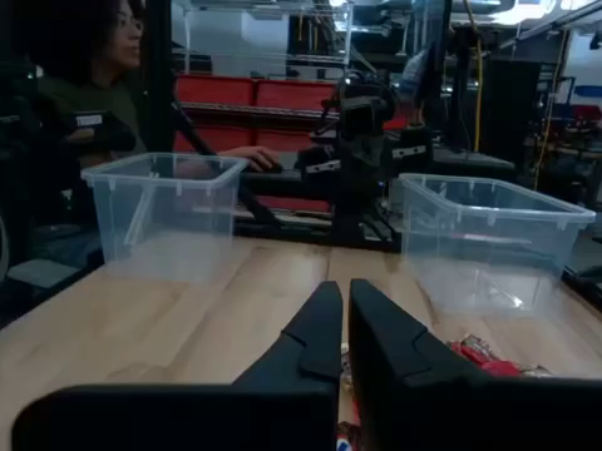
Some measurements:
Input: Pick the farther one: pixel (405,132) or pixel (557,109).
Output: pixel (557,109)
Input: How far into the scene is pixel (265,35), counting from the camera in cm? Number only.
Output: 450
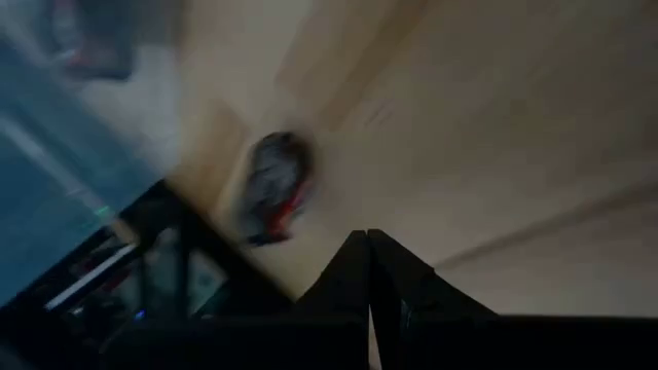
Input: Pick the farther one: pixel (134,264) or pixel (298,127).
Output: pixel (134,264)
Input: How far into the scene is pixel (358,19), counting from the camera in cm? Number only.
Output: 9
